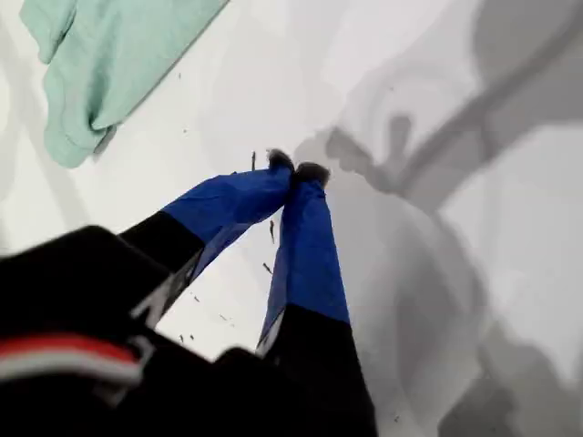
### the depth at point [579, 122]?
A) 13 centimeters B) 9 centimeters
A

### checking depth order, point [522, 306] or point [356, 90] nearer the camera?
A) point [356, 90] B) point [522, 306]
B

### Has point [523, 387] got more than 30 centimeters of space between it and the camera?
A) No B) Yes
A

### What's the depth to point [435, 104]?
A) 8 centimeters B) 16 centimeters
B

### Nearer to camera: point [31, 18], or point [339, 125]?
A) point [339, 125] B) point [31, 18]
A

